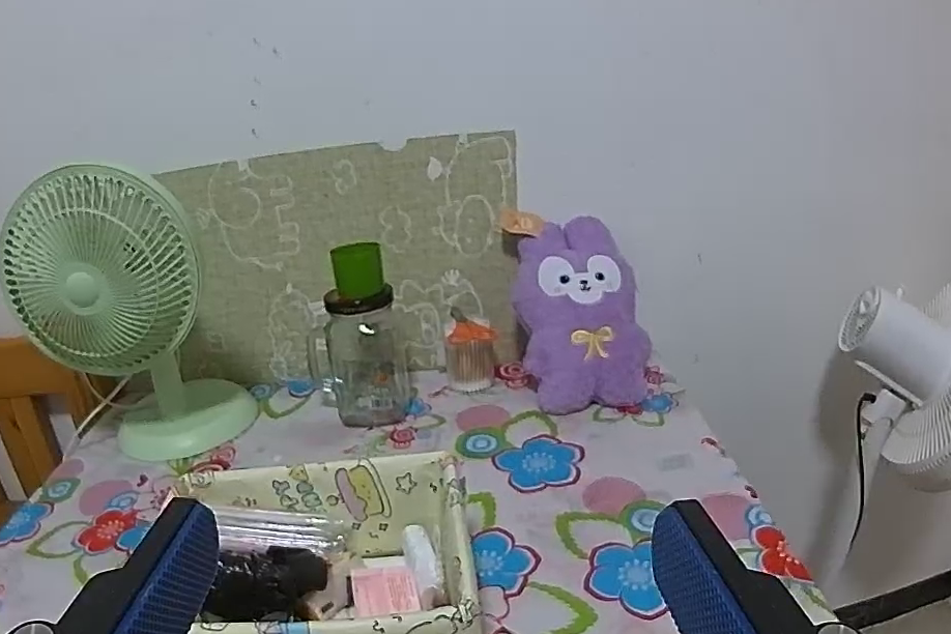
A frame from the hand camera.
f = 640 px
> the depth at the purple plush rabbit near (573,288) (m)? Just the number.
0.662
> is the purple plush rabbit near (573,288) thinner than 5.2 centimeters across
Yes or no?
no
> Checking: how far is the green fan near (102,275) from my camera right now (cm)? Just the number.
52.1
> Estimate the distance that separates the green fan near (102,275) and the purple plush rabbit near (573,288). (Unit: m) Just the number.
0.469
